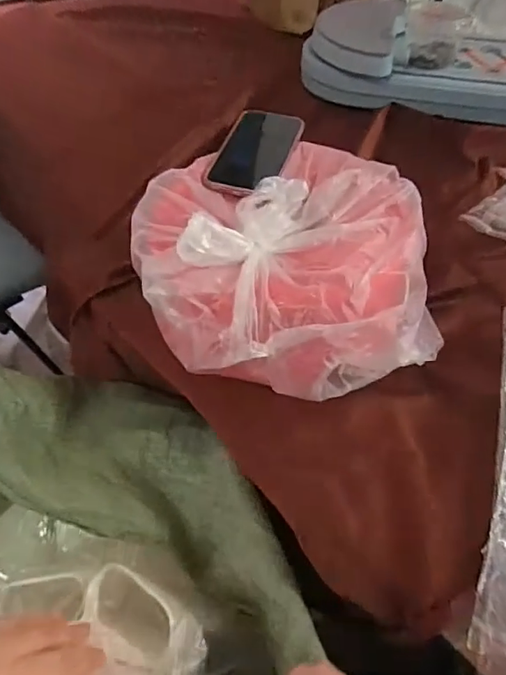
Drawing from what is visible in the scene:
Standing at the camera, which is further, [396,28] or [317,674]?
[396,28]

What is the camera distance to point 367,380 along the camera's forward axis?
0.50 meters

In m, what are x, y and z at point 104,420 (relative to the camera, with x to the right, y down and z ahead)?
(-0.174, 0.096, 0.588)

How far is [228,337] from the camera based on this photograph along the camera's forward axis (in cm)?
40.2

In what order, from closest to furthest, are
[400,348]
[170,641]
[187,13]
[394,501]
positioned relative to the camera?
[170,641], [394,501], [400,348], [187,13]

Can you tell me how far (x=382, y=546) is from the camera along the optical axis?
0.42 meters

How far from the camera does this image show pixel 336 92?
885 millimetres

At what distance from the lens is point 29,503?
54.1 cm

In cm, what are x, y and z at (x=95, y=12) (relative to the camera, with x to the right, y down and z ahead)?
(-35.4, -73.2, 113.4)

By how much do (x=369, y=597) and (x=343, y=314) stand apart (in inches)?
9.21

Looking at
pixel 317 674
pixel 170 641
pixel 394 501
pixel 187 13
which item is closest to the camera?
pixel 317 674

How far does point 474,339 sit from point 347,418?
0.561 feet

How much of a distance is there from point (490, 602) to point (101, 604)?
0.32 m

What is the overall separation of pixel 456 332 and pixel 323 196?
20.8 centimetres

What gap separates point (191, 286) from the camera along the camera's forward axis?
0.43m

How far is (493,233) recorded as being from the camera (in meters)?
0.66

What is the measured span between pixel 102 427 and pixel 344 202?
365 millimetres

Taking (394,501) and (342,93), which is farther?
(342,93)

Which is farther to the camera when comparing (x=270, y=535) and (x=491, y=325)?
(x=491, y=325)

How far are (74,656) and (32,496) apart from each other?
22.9cm

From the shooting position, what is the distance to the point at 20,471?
21.28 inches

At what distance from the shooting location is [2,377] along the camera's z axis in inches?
22.18

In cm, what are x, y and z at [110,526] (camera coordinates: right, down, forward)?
(-15.3, 20.4, 54.2)
